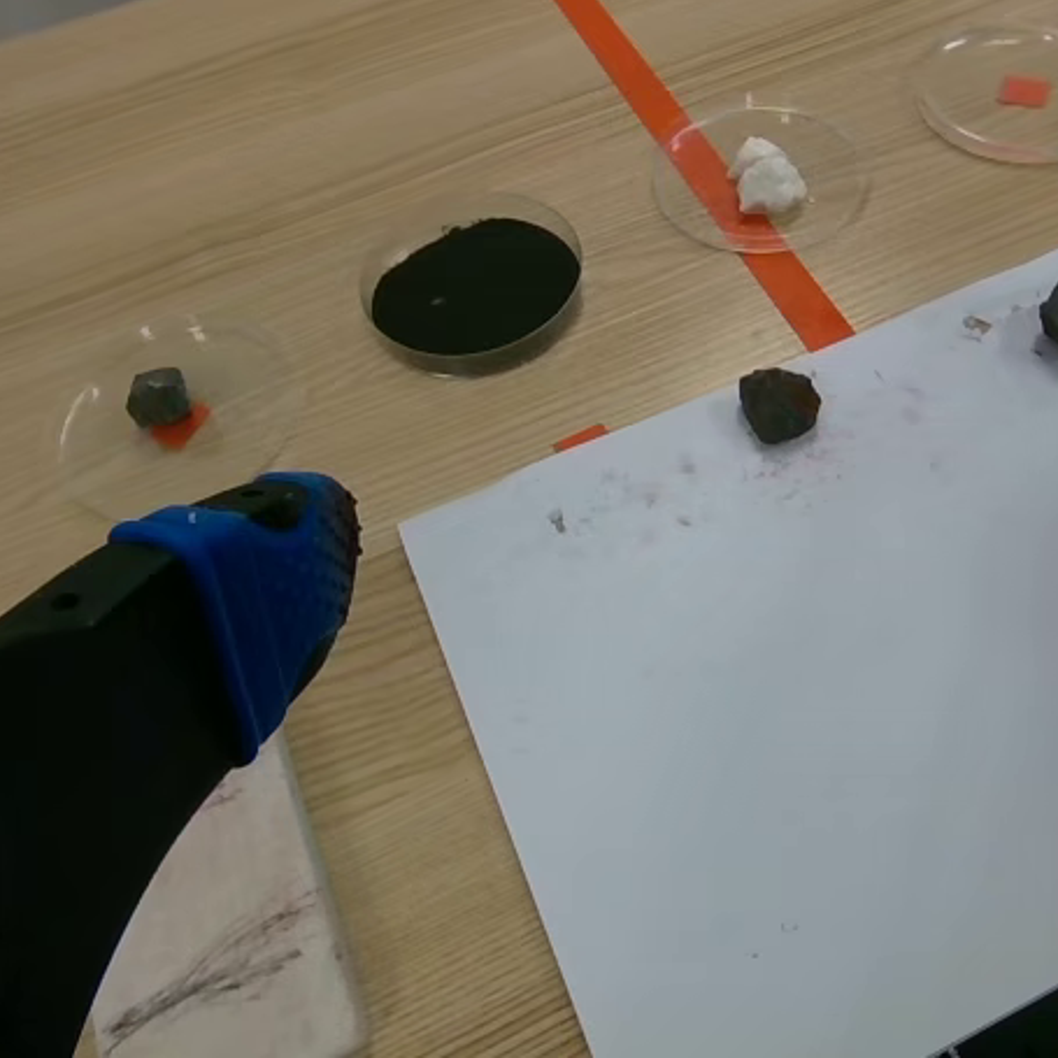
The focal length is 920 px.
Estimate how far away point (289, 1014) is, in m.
0.224
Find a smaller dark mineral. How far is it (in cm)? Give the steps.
Location: (780, 401)
Endpoints: (742, 406), (819, 406)
Span in pixels = 819 − 742 = 77 px
True span ≈ 2.6 cm
Distance = focal length × true span / span in pixels = 920 × 2.6 / 77 = 31.1 cm
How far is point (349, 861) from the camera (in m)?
0.257
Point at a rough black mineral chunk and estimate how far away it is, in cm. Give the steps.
Location: (159, 394)
Endpoints: (125, 401), (187, 393)
Span in pixels = √((187 − 125)² + (401 − 393)²) = 63 px
True span ≈ 2.1 cm
Distance = focal length × true span / span in pixels = 920 × 2.1 / 63 = 30.7 cm
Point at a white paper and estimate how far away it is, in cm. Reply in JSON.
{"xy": [835, 791], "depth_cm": 25.8}
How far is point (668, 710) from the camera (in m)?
0.273
